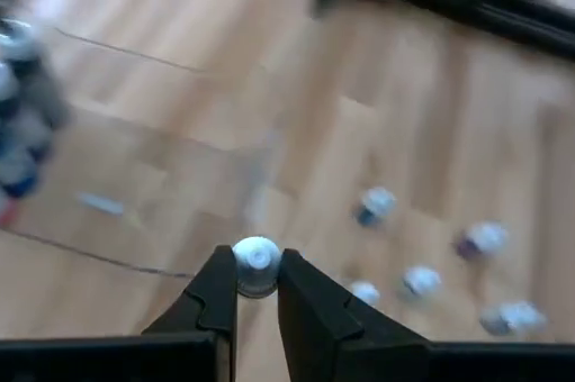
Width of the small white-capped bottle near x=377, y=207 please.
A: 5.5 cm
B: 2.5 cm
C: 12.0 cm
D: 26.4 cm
B: 2.5 cm
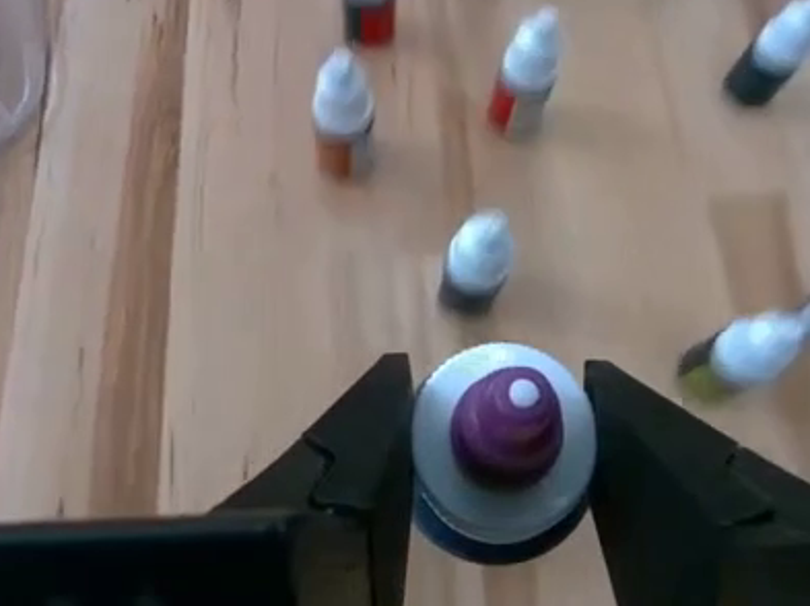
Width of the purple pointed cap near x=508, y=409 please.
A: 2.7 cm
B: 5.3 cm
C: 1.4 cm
C: 1.4 cm
